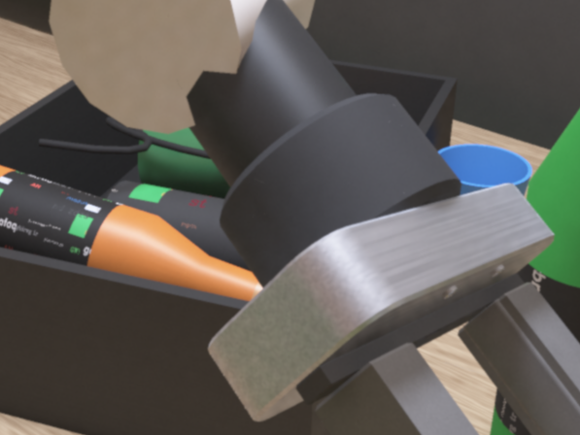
[request] is the bottle near (70, 227) closer than 300 mm to the camera
Write 1 for yes and 0 for no.
[reply] 0
[request] Determine whether the spot at (177, 351) is located at a distance greater than 300 mm from the camera. Write 1 for yes and 0 for no.
[reply] 1
[request] Find the depth of the spot at (47, 195). A rough figure will do.
[reply] 613 mm
